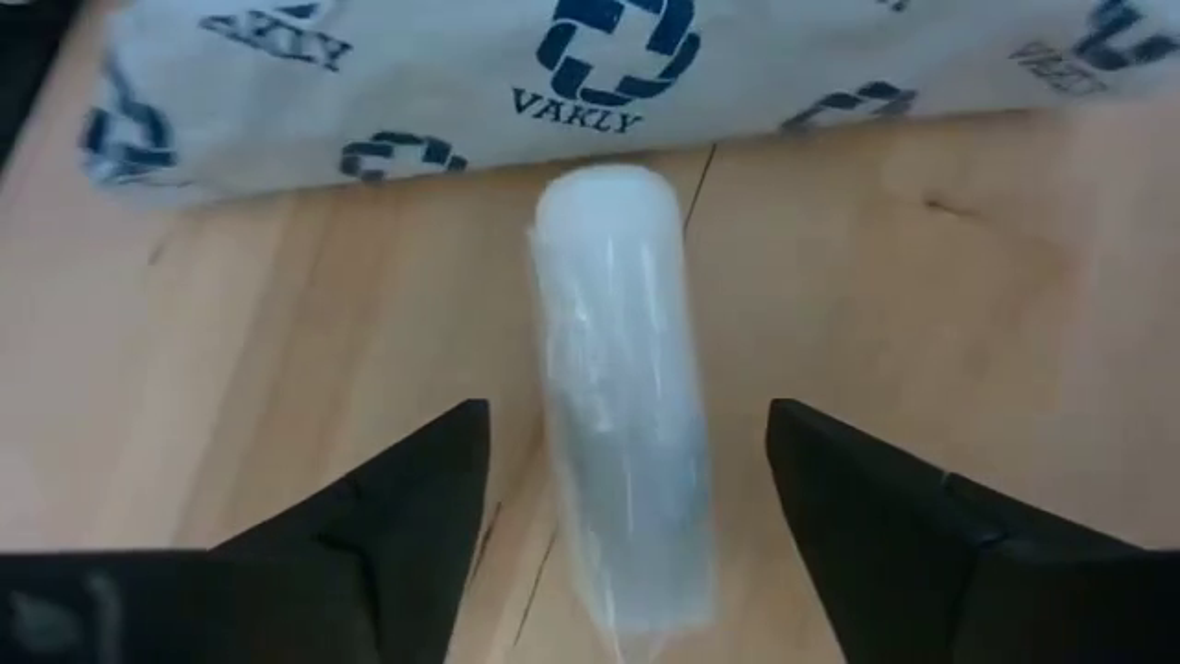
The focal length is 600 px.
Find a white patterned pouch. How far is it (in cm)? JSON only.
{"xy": [552, 74], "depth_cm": 9.2}
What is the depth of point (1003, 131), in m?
0.124
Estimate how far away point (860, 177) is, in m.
0.126
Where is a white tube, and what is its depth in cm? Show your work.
Pixel: (620, 369)
Edge pixels: (547, 423), (703, 404)
Span in pixels = √((703 - 547)² + (423 - 404)²) = 157 px
True span ≈ 3.0 cm
Distance from the camera = focal length · true span / span in pixels = 600 · 3.0 / 157 = 11.5 cm
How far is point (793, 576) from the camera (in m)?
0.119
